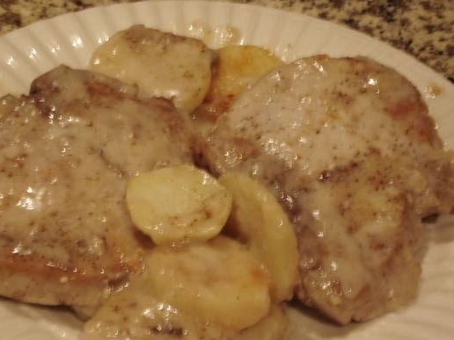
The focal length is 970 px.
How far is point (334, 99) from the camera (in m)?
0.42
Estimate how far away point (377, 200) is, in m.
0.40
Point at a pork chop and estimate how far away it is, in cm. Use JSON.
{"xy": [347, 175], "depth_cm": 40.2}
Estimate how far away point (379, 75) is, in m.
0.43
